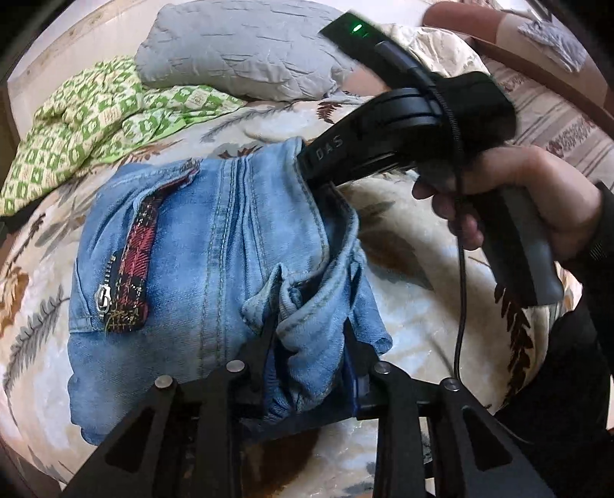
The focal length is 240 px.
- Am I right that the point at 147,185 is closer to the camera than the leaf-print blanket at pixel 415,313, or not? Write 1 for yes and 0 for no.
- 1
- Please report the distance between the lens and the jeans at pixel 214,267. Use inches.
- 4.5 in.
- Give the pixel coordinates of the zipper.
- 104,296
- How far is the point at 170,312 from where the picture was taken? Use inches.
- 3.9 in.
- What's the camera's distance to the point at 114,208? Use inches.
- 4.5 in.
